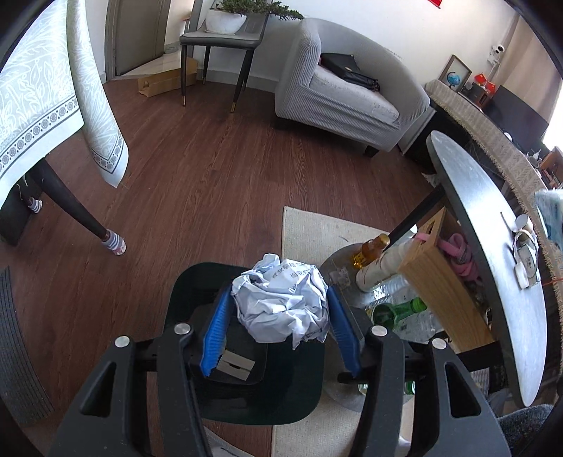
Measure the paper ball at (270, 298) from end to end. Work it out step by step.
Real size ≈ 5.1 cm
Edge pixels: (231, 291), (328, 310)
Size in pixels = sqrt((328 - 231)^2 + (310 - 291)^2) = 99 px
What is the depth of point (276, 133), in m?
1.035
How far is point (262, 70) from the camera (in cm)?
119.7
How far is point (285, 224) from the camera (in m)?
0.731
